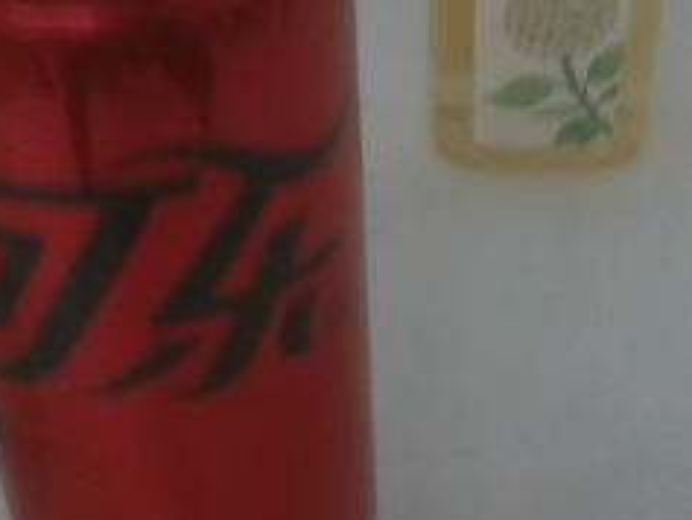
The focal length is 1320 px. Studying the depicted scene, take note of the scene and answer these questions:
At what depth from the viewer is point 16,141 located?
0.136 metres

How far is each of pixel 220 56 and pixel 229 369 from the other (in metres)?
0.040

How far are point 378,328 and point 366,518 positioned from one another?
0.116 m

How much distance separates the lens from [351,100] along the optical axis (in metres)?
0.166

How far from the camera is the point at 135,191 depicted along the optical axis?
0.139 meters

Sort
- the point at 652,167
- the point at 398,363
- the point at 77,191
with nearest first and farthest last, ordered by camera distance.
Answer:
1. the point at 77,191
2. the point at 398,363
3. the point at 652,167

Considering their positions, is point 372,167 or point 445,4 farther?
point 372,167

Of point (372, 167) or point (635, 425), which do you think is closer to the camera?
point (635, 425)

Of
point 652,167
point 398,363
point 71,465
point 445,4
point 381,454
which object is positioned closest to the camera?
point 71,465

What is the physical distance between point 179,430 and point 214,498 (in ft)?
0.044

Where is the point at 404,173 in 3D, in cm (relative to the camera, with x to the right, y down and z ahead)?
(1.6, -2.4, 37.9)

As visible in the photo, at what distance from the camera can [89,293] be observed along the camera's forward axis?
0.481 feet

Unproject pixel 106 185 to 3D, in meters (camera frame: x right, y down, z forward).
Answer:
(-0.025, -0.008, 0.138)

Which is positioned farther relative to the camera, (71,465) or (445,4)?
(445,4)

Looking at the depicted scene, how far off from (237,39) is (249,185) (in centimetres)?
1.7

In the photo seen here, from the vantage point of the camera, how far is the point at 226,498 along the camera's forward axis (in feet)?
0.554

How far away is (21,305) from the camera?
150 mm

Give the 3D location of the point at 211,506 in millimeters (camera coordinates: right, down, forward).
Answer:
(-17, 32, 169)

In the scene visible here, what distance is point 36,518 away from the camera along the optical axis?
178 mm

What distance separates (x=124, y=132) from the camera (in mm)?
135

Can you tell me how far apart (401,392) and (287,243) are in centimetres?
14.8

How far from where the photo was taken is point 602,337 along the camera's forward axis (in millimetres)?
312

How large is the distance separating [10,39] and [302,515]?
0.080 metres
